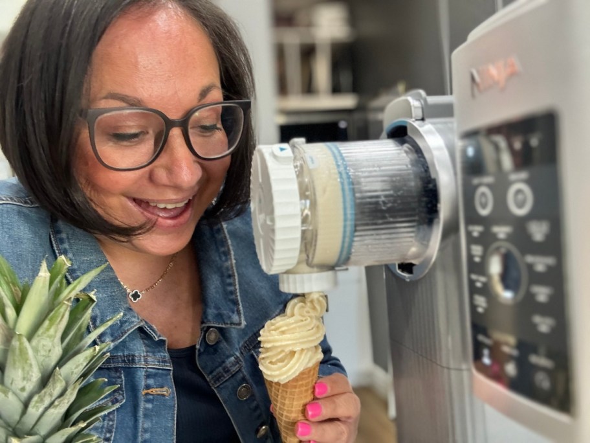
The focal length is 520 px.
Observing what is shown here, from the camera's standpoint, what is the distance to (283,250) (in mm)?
455

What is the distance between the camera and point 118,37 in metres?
0.68

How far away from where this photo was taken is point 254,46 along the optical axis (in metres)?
1.92

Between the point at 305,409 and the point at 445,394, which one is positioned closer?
the point at 445,394

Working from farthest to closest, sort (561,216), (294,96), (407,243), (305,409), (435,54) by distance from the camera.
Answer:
(294,96) > (435,54) > (305,409) > (407,243) > (561,216)

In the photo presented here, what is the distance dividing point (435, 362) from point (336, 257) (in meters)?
0.15

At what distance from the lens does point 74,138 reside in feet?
2.31

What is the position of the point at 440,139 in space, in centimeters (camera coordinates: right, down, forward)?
(13, -8, 48)

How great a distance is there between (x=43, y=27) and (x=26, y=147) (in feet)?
0.56

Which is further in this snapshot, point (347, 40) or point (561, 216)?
point (347, 40)

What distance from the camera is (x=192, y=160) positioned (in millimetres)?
729

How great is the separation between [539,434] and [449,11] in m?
0.65

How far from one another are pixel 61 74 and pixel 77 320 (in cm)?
35

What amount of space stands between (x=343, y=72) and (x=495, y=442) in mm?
2624

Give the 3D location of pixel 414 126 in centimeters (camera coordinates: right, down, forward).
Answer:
(11, -9, 50)

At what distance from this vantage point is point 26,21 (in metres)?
0.73

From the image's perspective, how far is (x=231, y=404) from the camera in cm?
84

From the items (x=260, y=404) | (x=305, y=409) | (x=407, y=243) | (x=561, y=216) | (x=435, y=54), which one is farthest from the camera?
(x=435, y=54)

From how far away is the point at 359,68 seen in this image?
2.84 meters

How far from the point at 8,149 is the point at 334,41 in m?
2.30

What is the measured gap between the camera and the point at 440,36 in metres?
1.78

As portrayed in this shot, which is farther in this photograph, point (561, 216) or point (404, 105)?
point (404, 105)

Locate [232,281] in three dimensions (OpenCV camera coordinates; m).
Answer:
(-0.11, 0.10, 0.90)
